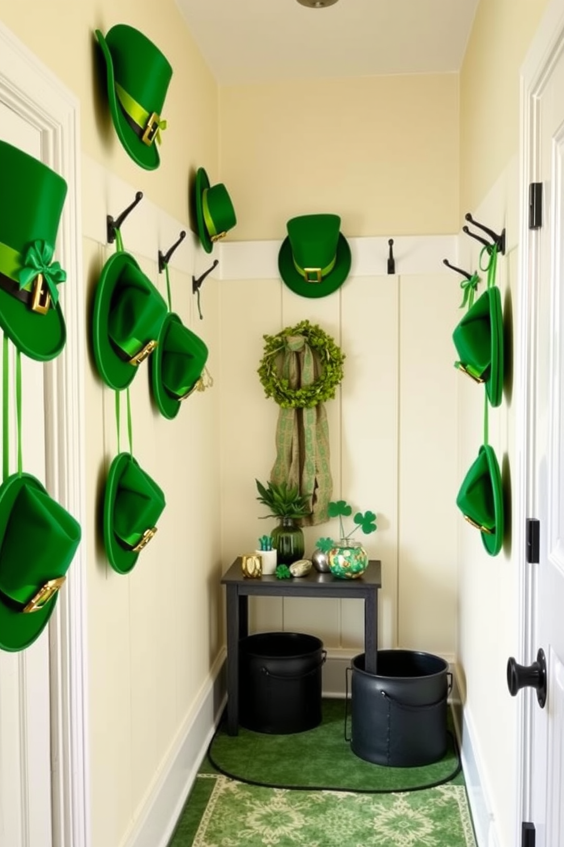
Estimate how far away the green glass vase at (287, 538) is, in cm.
310.4
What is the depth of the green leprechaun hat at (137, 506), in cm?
192.4
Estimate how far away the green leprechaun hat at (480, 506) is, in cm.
208.4
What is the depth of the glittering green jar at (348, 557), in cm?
295.1
